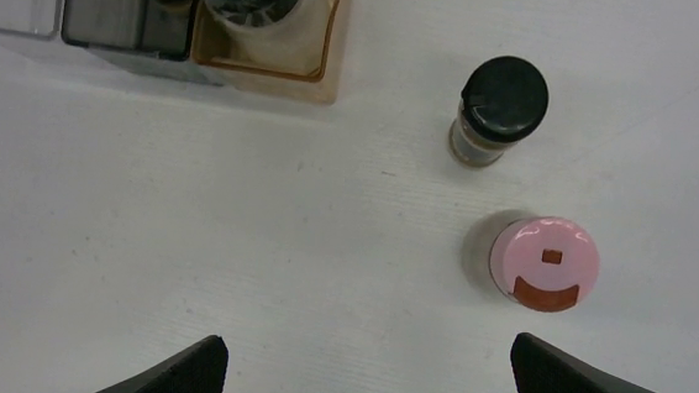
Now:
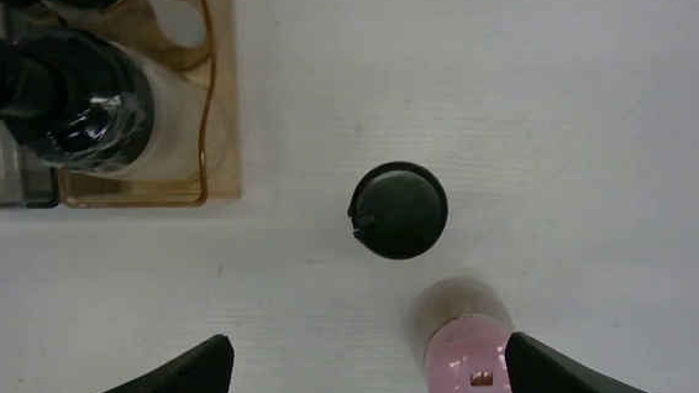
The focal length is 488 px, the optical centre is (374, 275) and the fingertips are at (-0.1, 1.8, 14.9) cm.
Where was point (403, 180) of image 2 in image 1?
[517, 68]
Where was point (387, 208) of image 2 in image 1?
[497, 91]
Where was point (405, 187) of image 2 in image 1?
[519, 74]
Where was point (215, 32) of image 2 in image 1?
out of view
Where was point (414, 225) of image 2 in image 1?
[516, 113]
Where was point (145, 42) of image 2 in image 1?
out of view
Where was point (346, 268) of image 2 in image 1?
[416, 185]
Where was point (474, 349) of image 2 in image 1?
[547, 228]
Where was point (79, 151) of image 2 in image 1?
out of view
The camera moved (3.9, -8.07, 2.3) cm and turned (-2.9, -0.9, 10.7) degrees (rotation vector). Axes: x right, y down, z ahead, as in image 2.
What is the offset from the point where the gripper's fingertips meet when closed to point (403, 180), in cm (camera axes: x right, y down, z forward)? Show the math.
In image 1: (517, 68)
Lens distortion: small
Without the rotation = (517, 68) rotated by (2.9, 0.9, -10.7) degrees = (484, 13)
Shift in y = 13 − 180 = -167 px
Pixels from centre = 13 − 275 = -262 px
Depth = (focal length × move down − pixels from centre × move ahead) ÷ shift = (488 × (-8.07) − (-262) × 2.3) ÷ (-167) = (-3938.16 − (-602.6)) ÷ (-167) = -3335.56 ÷ (-167) = 20.0 cm
Right of the camera = (x − centre x) × depth ÷ focal length = (403 − 374) × 20.0 ÷ 488 = 1.2 cm
Down from the camera = (y − centre y) × depth ÷ focal length = (180 − 275) × 20.0 ÷ 488 = -3.9 cm
From the fingertips = (right, down, depth) − fingertips = (1.2, -3.9, 20.0) − (-0.1, 1.8, 14.9) = (1.3, -5.7, 5.1) cm
Between the fingers? no
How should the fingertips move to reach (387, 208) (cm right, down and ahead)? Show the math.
In image 1: (497, 91)
Lens distortion: small
Without the rotation = (497, 91) rotated by (2.9, 0.9, -10.7) degrees = (468, 41)
Shift in y = 41 − 208 = -167 px
Pixels from centre = 41 − 275 = -234 px
Depth = (focal length × move down − pixels from centre × move ahead) ÷ shift = (488 × (-8.07) − (-234) × 2.3) ÷ (-167) = (-3938.16 − (-538.2)) ÷ (-167) = -3399.96 ÷ (-167) = 20.4 cm
Right of the camera = (x − centre x) × depth ÷ focal length = (387 − 374) × 20.4 ÷ 488 = 0.5 cm
Down from the camera = (y − centre y) × depth ÷ focal length = (208 − 275) × 20.4 ÷ 488 = -2.8 cm
From the fingertips = (right, down, depth) − fingertips = (0.5, -2.8, 20.4) − (-0.1, 1.8, 14.9) = (0.6, -4.6, 5.5) cm
Between the fingers? no
